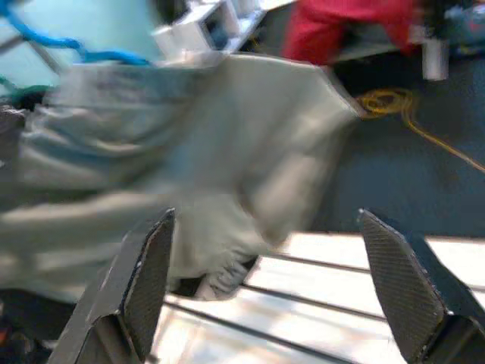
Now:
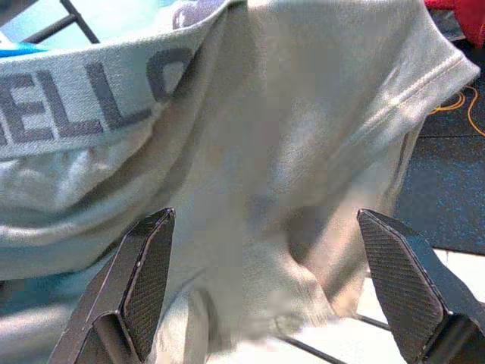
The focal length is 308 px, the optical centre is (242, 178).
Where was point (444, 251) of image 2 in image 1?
hidden
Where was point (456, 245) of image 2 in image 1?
hidden
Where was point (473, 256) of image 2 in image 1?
hidden
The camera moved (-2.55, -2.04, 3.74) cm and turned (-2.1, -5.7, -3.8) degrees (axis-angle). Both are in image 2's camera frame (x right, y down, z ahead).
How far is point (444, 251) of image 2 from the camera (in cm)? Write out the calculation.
Same point in image 1: hidden, so can't triangulate
Estimated depth ≈ 77.5 cm
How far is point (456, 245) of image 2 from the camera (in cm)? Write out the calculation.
Same point in image 1: hidden, so can't triangulate
Estimated depth ≈ 77.5 cm
